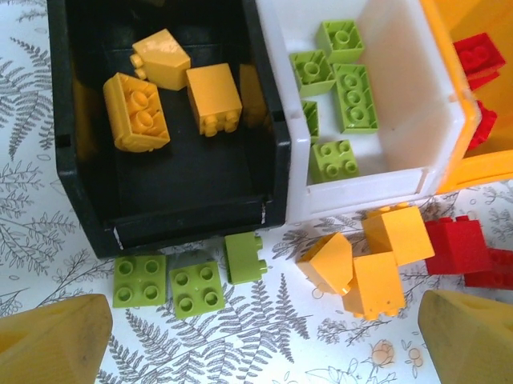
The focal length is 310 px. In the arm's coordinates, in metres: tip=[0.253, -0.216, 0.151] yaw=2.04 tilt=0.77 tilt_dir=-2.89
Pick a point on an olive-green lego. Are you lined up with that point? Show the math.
Olive-green lego: pixel (246, 268)
Spot straight below the gripper: (227, 296)
Error right in the image ≈ 0.010 m
Error up in the image ≈ 0.018 m
Image right, in the arm's axes = (cos(yaw), sin(yaw)) = (cos(2.04), sin(2.04)) = (-0.452, 0.892)
Image up, in the arm's axes = (-sin(yaw), cos(yaw)) = (-0.892, -0.452)
Move = error right × image right + error up × image up = 0.010 × (-0.452, 0.892) + 0.018 × (-0.892, -0.452) = (-0.021, 0.001) m
Target = tip + move = (0.253, -0.216) + (-0.021, 0.001) = (0.232, -0.215) m
Length of the move = √((-0.021)² + 0.001²) = 0.021 m
Lined up (within 0.02 m)? 0.021 ≥ 0.02, so no
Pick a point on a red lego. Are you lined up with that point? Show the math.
Red lego: pixel (458, 243)
Spot straight below the gripper: (227, 296)
Error right in the image ≈ 0.169 m
Error up in the image ≈ 0.035 m
Image right, in the arm's axes = (cos(yaw), sin(yaw)) = (cos(2.04), sin(2.04)) = (-0.452, 0.892)
Image up, in the arm's axes = (-sin(yaw), cos(yaw)) = (-0.892, -0.452)
Move = error right × image right + error up × image up = 0.169 × (-0.452, 0.892) + 0.035 × (-0.892, -0.452) = (-0.108, 0.135) m
Target = tip + move = (0.253, -0.216) + (-0.108, 0.135) = (0.145, -0.081) m
Length of the move = √((-0.108)² + 0.135²) = 0.173 m
Lined up (within 0.02 m)? 0.173 ≥ 0.02, so no
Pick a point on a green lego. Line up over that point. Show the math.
Green lego: pixel (196, 288)
Spot straight below the gripper: (227, 296)
Error right in the image ≈ -0.021 m
Error up in the image ≈ 0.006 m
Image right, in the arm's axes = (cos(yaw), sin(yaw)) = (cos(2.04), sin(2.04)) = (-0.452, 0.892)
Image up, in the arm's axes = (-sin(yaw), cos(yaw)) = (-0.892, -0.452)
Move = error right × image right + error up × image up = -0.021 × (-0.452, 0.892) + 0.006 × (-0.892, -0.452) = (0.004, -0.021) m
Target = tip + move = (0.253, -0.216) + (0.004, -0.021) = (0.257, -0.237) m
Length of the move = √(0.004² + (-0.021)²) = 0.021 m
Already lined up (within 0.02 m)? 0.021 ≥ 0.02, so no
